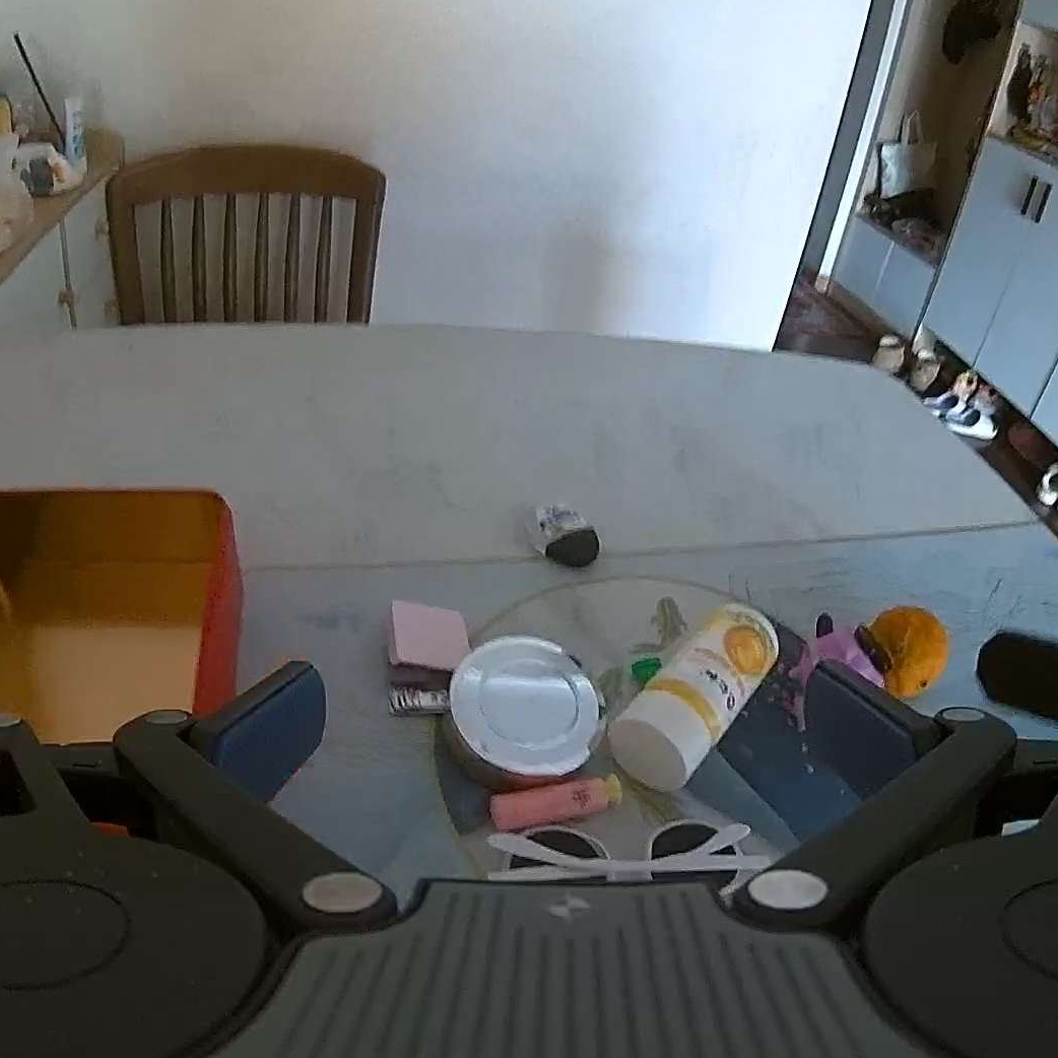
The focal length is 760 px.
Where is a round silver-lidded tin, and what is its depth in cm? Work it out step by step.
Location: (527, 710)
Edge pixels: (446, 712), (601, 706)
Size in pixels = sqrt((601 - 446)**2 + (712 - 706)**2) = 155 px
Real size ~ 7.3 cm
Depth = focal length * real size / size in pixels = 760 * 7.3 / 155 = 35.8 cm
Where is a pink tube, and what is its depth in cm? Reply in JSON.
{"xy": [554, 801], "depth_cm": 31.8}
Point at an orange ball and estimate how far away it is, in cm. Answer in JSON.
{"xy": [908, 649], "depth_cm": 39.8}
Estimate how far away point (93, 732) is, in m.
0.305
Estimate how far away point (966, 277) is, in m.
2.369
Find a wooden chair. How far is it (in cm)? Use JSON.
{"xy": [248, 238], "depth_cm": 111.2}
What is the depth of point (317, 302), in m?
1.194
